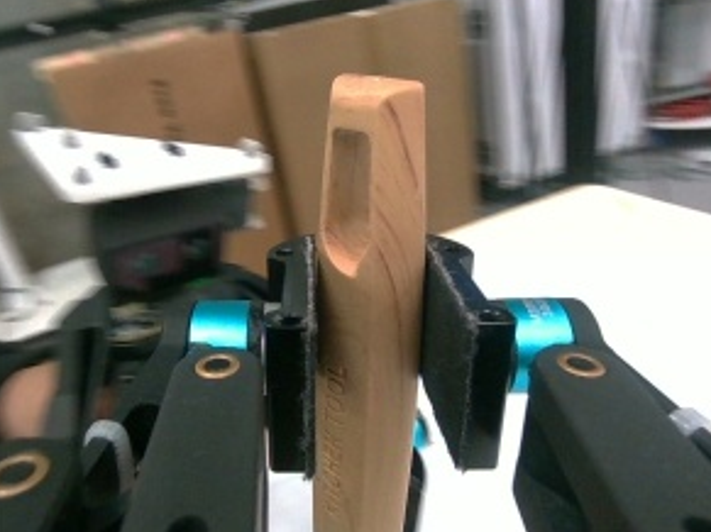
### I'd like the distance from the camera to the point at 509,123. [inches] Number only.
82.3

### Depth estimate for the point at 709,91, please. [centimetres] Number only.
262.6

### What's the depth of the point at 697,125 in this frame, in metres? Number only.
2.540

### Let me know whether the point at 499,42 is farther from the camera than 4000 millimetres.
No

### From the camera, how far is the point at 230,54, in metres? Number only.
1.716

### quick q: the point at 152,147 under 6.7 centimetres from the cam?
No

